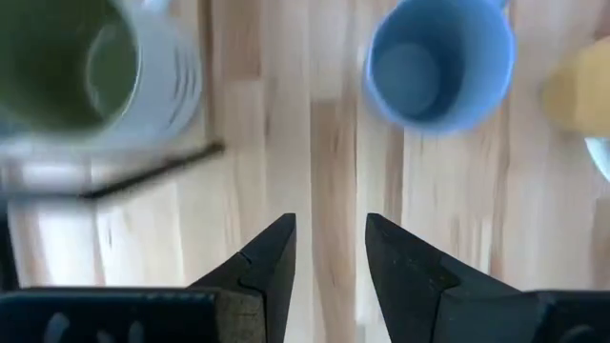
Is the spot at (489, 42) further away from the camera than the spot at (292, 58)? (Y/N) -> N
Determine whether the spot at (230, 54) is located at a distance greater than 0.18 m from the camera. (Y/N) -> Y
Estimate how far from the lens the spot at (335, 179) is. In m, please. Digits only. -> 0.30
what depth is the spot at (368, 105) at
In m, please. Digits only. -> 0.29
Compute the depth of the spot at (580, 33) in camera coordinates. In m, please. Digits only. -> 0.27
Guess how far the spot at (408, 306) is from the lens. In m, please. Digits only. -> 0.07
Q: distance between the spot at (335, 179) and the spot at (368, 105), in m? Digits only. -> 0.08
